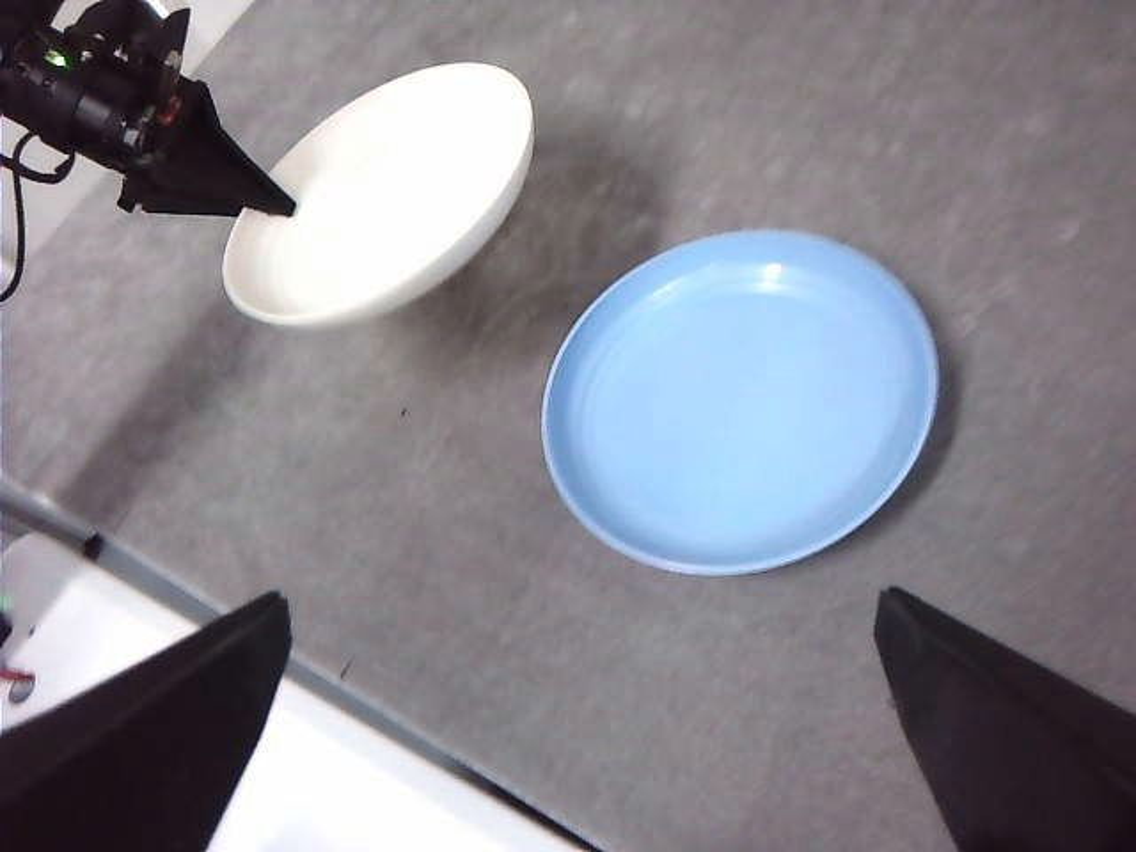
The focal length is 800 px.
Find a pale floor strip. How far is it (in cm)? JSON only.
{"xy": [98, 631], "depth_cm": 49.8}
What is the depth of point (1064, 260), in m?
0.409
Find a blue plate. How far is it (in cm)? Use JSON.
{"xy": [741, 400], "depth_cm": 42.3}
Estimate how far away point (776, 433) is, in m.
0.407
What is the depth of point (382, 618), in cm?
43.8
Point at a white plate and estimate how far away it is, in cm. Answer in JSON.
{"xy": [384, 190], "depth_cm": 47.9}
